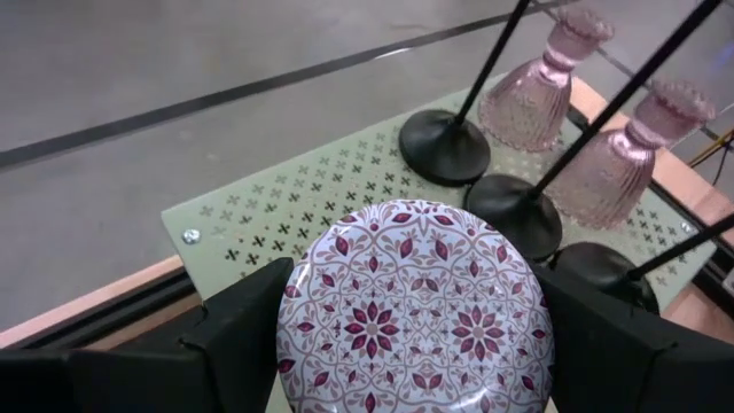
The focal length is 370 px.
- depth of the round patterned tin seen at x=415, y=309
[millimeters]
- Roughly 80 millimeters.
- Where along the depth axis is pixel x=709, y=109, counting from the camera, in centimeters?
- Its depth is about 20.5 centimeters.
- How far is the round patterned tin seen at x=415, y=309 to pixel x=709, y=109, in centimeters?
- Around 23.2 centimeters, point to point.
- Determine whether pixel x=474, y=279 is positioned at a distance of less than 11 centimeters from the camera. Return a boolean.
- true
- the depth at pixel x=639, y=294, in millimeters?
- Roughly 213 millimeters.
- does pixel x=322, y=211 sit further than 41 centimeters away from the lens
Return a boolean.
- false
